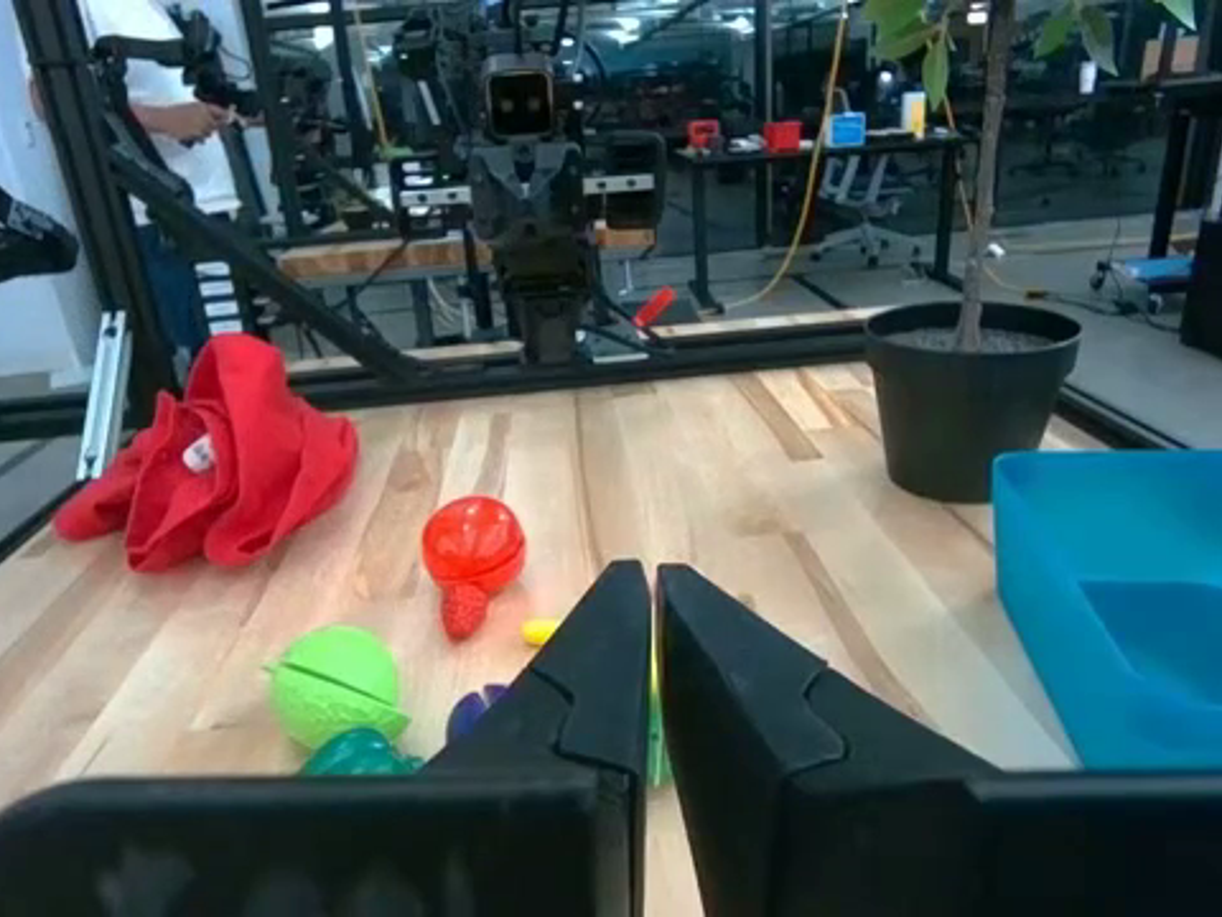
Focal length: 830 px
> Is it wrong to say the white tag at (197, 457) isn't to the left of the red ball?
yes
> From the viewpoint of someone standing in front of the camera but facing toward the lens, on which side, right or left, does the white tag at (197, 457) sit relative to the red ball?
right
